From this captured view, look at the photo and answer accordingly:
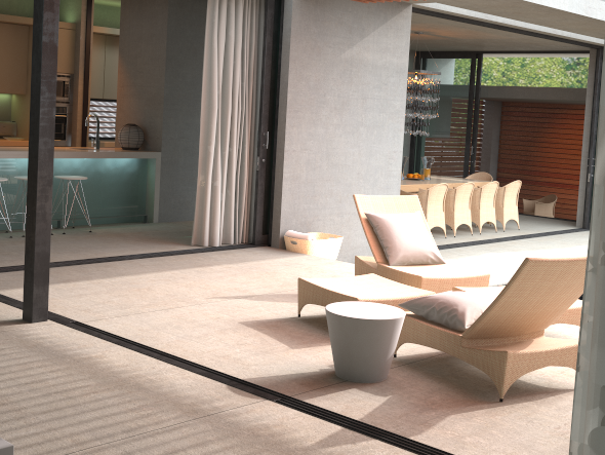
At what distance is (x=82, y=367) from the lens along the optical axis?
205 inches

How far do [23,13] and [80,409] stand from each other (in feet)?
31.1

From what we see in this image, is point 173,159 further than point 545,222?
No

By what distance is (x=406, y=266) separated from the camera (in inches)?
306

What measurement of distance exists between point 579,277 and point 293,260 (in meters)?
4.50

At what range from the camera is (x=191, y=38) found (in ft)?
37.9

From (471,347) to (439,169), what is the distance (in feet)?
47.0

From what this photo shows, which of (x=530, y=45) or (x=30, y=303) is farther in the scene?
(x=530, y=45)

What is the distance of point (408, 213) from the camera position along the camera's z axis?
8.26m

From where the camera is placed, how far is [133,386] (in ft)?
16.1

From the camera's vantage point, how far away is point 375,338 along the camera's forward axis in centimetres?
521

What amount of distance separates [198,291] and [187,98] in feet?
15.3

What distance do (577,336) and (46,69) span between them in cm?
424

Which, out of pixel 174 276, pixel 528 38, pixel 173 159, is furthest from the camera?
pixel 528 38

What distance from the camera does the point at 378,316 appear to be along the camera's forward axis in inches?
206

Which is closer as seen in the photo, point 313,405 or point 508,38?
point 313,405

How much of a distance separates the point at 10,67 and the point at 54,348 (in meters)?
7.68

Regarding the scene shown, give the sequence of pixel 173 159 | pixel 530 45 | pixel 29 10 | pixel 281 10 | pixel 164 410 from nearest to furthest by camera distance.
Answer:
pixel 164 410
pixel 281 10
pixel 173 159
pixel 29 10
pixel 530 45

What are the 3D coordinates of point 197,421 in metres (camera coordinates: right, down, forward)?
(-0.51, 0.93, 4.44)

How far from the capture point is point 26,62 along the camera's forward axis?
12367 millimetres

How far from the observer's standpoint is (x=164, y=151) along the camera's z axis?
452 inches

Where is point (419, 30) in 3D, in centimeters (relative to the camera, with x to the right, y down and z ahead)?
(193, -324, 1477)

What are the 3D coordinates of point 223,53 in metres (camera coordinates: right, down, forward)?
(-0.86, -1.87, 9.67)
